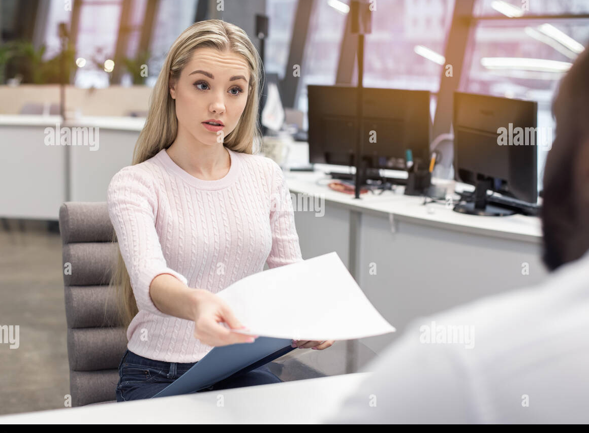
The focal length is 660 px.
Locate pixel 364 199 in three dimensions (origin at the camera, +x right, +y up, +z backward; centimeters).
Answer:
(32, 8, -305)

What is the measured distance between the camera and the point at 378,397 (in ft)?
1.33

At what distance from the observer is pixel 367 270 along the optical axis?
9.53 ft

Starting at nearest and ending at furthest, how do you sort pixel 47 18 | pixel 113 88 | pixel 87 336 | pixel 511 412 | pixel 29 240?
pixel 511 412 < pixel 87 336 < pixel 29 240 < pixel 113 88 < pixel 47 18

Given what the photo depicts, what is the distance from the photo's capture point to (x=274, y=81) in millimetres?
5061

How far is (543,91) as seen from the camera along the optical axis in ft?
18.5

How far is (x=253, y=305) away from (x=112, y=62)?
4799 mm

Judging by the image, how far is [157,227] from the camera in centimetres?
145

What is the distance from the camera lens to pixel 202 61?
4.80ft

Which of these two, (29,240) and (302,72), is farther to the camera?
(302,72)

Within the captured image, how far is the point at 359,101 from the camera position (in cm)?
322

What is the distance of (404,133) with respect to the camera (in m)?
3.34

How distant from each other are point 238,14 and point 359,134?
5.67 m

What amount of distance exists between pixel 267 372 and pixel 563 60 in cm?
482

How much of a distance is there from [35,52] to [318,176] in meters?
6.10

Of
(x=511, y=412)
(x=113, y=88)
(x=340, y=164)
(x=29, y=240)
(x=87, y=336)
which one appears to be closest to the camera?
(x=511, y=412)

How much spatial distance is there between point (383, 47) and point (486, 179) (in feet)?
14.8

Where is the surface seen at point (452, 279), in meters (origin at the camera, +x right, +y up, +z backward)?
(0.62, -0.25, -2.56)

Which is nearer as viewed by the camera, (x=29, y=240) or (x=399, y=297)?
(x=399, y=297)

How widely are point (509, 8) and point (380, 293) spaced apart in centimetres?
380

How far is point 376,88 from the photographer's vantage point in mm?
3374

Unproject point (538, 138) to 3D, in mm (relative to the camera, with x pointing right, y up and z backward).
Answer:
(954, 305, -2569)

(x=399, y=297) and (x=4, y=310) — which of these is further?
(x=4, y=310)
